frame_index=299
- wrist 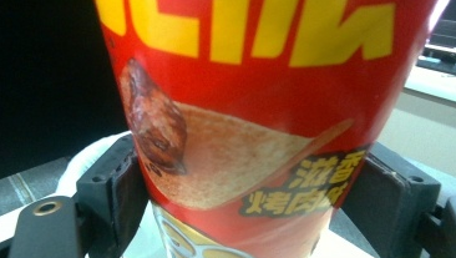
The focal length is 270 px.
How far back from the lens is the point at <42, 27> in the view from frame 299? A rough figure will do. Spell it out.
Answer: Thirty-eight inches.
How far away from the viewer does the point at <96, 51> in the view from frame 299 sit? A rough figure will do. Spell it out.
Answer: Forty-five inches.
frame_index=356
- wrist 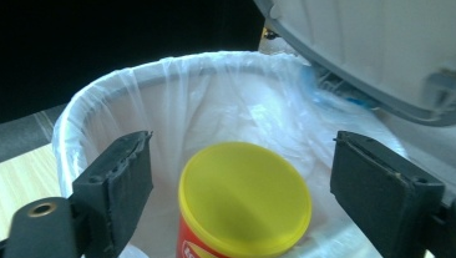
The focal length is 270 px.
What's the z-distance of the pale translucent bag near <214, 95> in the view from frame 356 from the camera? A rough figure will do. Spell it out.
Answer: Eleven inches.
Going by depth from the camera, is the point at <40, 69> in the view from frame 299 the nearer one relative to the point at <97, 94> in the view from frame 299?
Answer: Yes.
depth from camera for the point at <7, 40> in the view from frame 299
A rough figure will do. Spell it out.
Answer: Thirty-six inches.
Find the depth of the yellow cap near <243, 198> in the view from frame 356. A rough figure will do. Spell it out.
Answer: Six inches.
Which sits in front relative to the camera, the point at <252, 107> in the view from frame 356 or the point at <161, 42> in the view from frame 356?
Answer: The point at <252, 107> in the view from frame 356.
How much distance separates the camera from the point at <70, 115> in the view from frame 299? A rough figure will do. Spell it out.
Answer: Forty-seven inches.
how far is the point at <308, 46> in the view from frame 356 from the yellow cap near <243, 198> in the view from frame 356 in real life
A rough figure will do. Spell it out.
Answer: Seven inches.
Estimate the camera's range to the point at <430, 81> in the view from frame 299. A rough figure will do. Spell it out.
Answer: Fifty-three inches.
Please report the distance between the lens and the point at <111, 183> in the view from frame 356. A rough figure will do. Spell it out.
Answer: Three inches.
